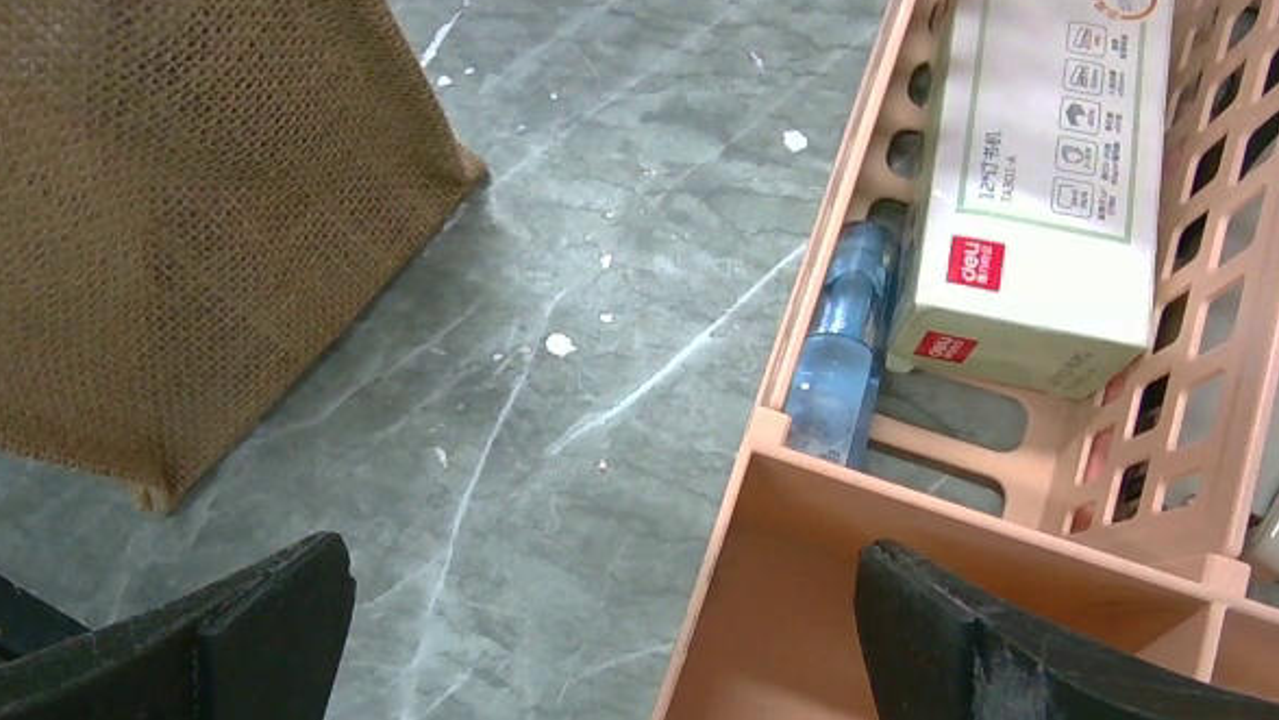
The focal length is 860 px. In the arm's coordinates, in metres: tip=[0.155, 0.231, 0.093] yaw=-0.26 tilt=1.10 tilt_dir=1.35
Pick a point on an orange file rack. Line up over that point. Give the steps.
Orange file rack: at (792, 612)
Where the gripper would land: (650, 583)
Offset right in the image ≈ 0.037 m
Offset up in the image ≈ -0.008 m
Image right, in the arm's axes = (cos(yaw), sin(yaw)) = (cos(-0.26), sin(-0.26)) = (0.966, -0.257)
Image up, in the arm's axes = (-sin(yaw), cos(yaw)) = (0.257, 0.966)
Move = offset right · image right + offset up · image up = 0.037 · (0.966, -0.257) + (-0.008) · (0.257, 0.966) = (0.034, -0.017) m
Goal = tip + move = (0.155, 0.231) + (0.034, -0.017) = (0.189, 0.214) m
Length of the move = √(0.034² + (-0.017)²) = 0.038 m
Already lined up (within 0.02 m)? 0.038 ≥ 0.02, so no
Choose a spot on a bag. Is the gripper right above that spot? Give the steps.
Bag: at (162, 177)
Where the gripper would land: (650, 583)
Offset right in the image ≈ -0.099 m
Offset up in the image ≈ 0.080 m
Image right, in the arm's axes = (cos(yaw), sin(yaw)) = (cos(-0.26), sin(-0.26)) = (0.966, -0.257)
Image up, in the arm's axes = (-sin(yaw), cos(yaw)) = (0.257, 0.966)
Move = offset right · image right + offset up · image up = -0.099 · (0.966, -0.257) + 0.080 · (0.257, 0.966) = (-0.075, 0.103) m
Goal = tip + move = (0.155, 0.231) + (-0.075, 0.103) = (0.080, 0.334) m
Length of the move = √((-0.075)² + 0.103²) = 0.127 m
Lined up (within 0.02 m)? 0.127 ≥ 0.02, so no
